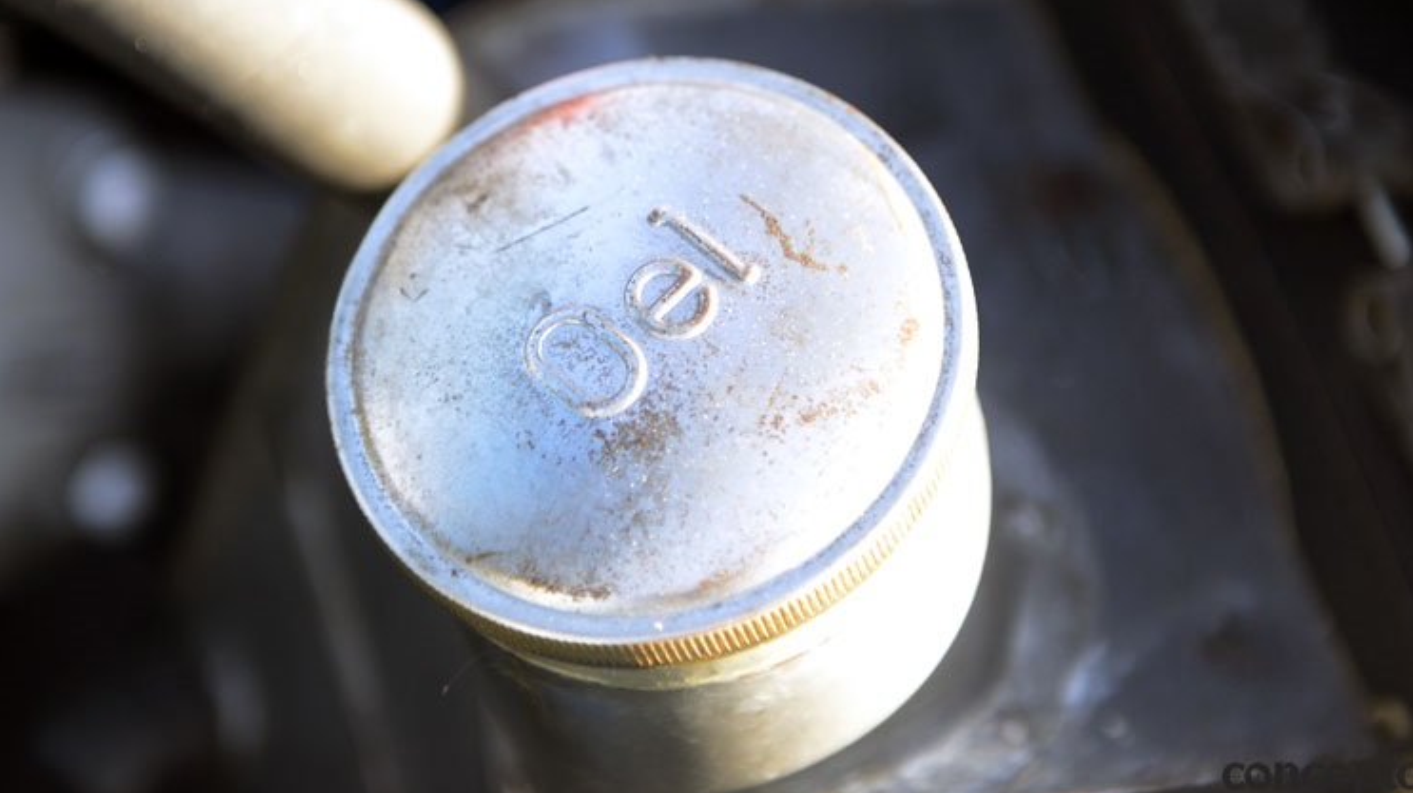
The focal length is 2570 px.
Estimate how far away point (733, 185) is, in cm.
28.3
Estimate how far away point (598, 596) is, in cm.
26.3
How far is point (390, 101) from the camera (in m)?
0.307
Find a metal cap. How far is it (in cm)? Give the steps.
Location: (657, 364)
Edges: (352, 485), (955, 240)
Span in the image = √((955 − 352)² + (485 − 240)²) = 651 px
Actual span ≈ 6.9 cm
Distance = focal length × actual span / span in the image = 2570 × 6.9 / 651 = 27.2 cm
